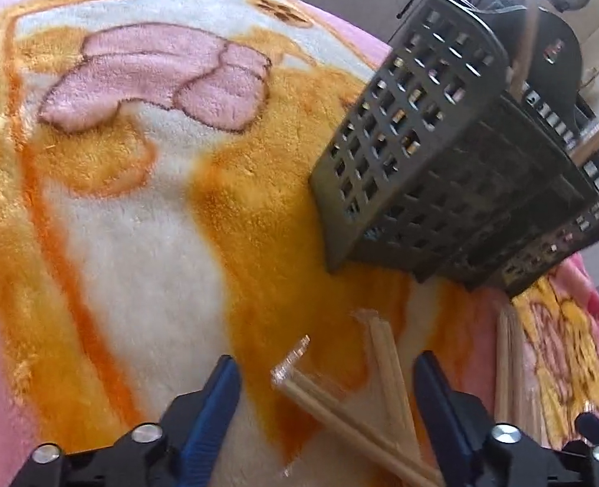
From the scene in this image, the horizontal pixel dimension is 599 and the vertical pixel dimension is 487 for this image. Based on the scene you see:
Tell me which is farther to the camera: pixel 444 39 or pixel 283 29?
pixel 283 29

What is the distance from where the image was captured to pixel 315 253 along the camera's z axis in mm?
170

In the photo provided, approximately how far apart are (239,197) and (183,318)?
6.8 cm

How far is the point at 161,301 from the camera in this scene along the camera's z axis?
12.1cm

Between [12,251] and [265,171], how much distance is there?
5.01 inches

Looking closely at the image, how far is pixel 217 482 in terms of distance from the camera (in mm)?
93

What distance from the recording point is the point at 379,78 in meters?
0.158

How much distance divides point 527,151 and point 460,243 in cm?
6.6

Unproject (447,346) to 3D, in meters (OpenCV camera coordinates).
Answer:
(0.079, 0.054, 0.177)

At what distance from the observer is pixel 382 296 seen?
17.5 centimetres

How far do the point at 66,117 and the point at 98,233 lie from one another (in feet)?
0.244

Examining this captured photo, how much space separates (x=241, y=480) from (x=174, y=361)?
0.045 metres

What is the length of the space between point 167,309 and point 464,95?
0.127 meters

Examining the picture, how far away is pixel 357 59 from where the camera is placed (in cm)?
38.6

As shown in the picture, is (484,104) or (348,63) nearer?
(484,104)

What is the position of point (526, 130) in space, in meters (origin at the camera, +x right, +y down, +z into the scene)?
(0.083, -0.044, 0.111)

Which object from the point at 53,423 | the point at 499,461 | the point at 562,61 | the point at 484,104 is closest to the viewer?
the point at 499,461

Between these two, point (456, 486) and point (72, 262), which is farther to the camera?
point (72, 262)

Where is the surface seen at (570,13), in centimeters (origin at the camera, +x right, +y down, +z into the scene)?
(147.6, -135.8, 130.5)

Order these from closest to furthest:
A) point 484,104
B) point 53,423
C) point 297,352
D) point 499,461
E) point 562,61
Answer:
1. point 499,461
2. point 53,423
3. point 484,104
4. point 297,352
5. point 562,61

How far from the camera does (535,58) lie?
0.507ft

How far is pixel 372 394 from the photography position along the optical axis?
13.8 cm

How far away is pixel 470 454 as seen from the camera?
0.208 feet
